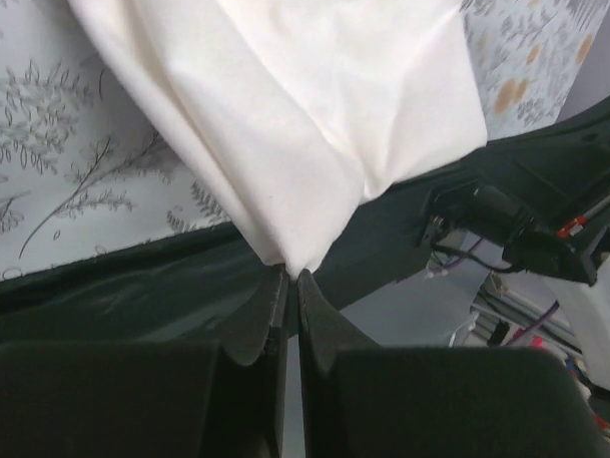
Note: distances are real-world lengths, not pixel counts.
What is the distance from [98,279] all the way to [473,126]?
25.8 cm

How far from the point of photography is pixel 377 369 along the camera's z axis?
1.39 inches

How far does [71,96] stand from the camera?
148 millimetres

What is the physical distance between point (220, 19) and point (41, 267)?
0.130 m

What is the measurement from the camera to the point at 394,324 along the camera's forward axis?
1.709 ft

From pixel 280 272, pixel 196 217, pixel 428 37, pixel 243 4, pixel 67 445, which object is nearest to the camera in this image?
pixel 67 445

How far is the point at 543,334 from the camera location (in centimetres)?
71.3

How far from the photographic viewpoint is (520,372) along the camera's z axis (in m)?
0.033

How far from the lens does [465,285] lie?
67.6cm

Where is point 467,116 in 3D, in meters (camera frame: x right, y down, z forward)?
(0.114, -0.079, 0.278)

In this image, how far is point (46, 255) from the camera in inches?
6.63

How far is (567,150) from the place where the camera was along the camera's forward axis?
0.892 ft

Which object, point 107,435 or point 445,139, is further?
point 445,139

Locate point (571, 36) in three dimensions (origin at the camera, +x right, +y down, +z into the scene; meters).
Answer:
(0.322, -0.233, 0.479)

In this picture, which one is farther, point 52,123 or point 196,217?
point 196,217

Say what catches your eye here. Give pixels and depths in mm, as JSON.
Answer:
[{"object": "cloth", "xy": [312, 95], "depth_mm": 206}]

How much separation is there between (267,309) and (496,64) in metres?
0.382

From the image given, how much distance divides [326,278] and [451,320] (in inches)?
18.38
